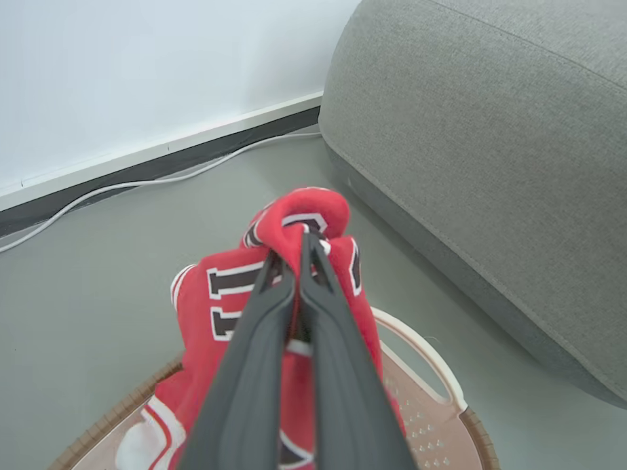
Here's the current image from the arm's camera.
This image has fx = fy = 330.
Operator: How far away does point [461, 344] sit from the point where this was shot? [millimetres] A rough figure will do. Spell it out.
Robot: Four hundred sixteen millimetres
Operator: What distance is point [404, 143] from the camera at? [millimetres] A rough figure will do. Spell it out.
Robot: Three hundred seventy millimetres
Operator: dist point [324, 62] to point [324, 102]? [millimetres] A rough figure will do. Spell it out.
Robot: One hundred sixty-six millimetres
Operator: Point [324, 102]: more than 300 millimetres from the lens or not? (yes/no)
Robot: Yes
Operator: Find the depth of point [324, 62]. [millimetres] A rough figure will do. Spell it out.
Robot: Five hundred sixty-five millimetres
Operator: How much is the distance from point [40, 58] to point [525, 79]? [millimetres] A rough figure will do. Spell it out.
Robot: Four hundred forty-eight millimetres
